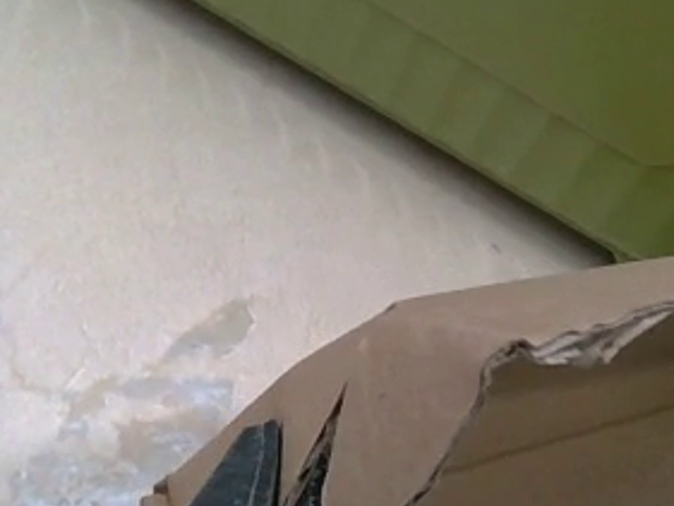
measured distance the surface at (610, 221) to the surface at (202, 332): 0.14 metres
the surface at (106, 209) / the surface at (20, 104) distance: 0.05 metres
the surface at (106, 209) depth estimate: 0.30 metres
